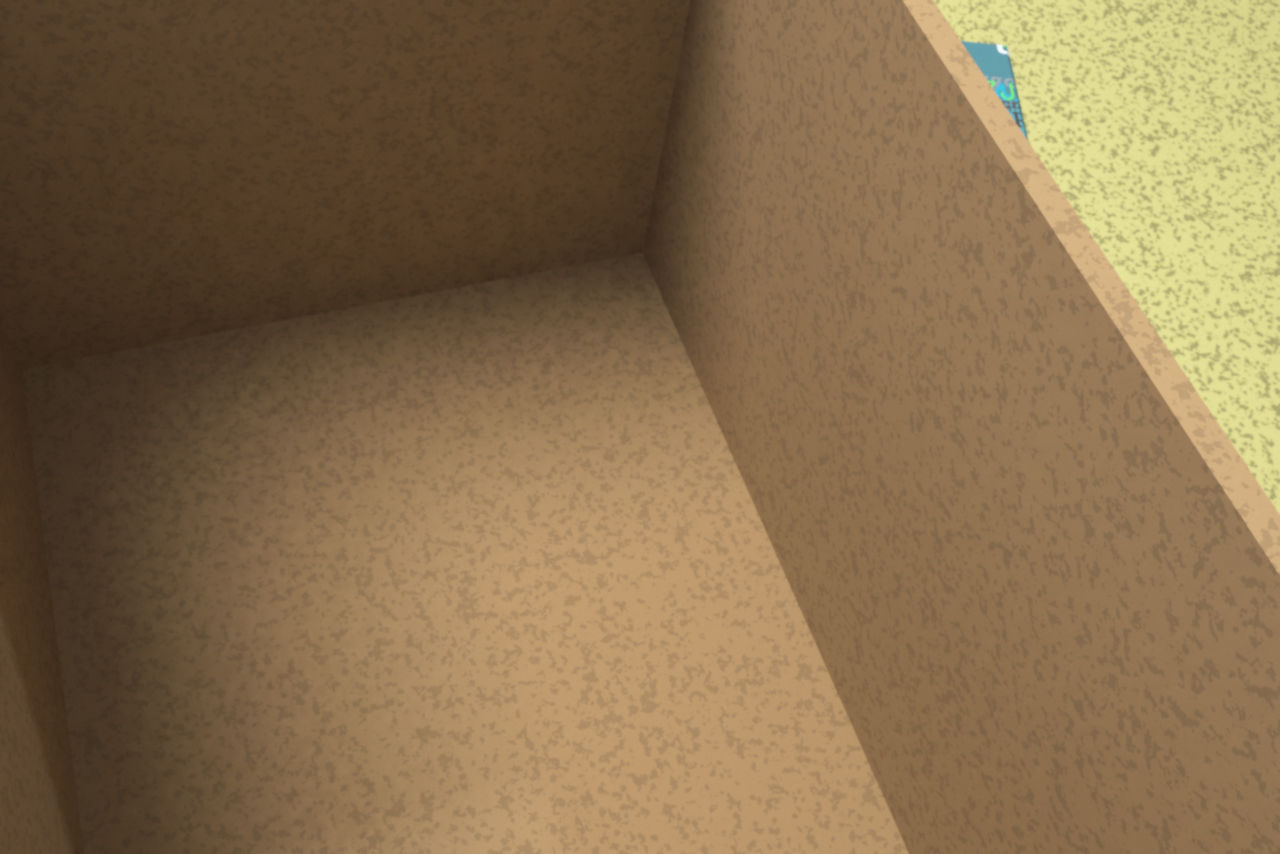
Distance to point column 671, row 226 exceeds distance to point column 863, row 677 by how much?
(a) 117 millimetres
(b) 18 millimetres
(c) 33 millimetres
(d) 62 millimetres
=> d
Distance to point column 635, row 787 exceeds distance to point column 996, row 455 by how much?
(a) 167 millimetres
(b) 37 millimetres
(c) 18 millimetres
(d) 79 millimetres
=> d
distance from camera to point column 650, row 460?
(a) 1804 millimetres
(b) 379 millimetres
(c) 827 millimetres
=> b
How far does the camera sit from point column 723, row 511?
(a) 373 millimetres
(b) 585 millimetres
=> a
Give me the depth of point column 198, row 400.
(a) 177 millimetres
(b) 371 millimetres
(c) 779 millimetres
=> b
Distance, point column 996, row 455 to point column 198, row 400?
(a) 230 millimetres
(b) 74 millimetres
(c) 131 millimetres
=> a
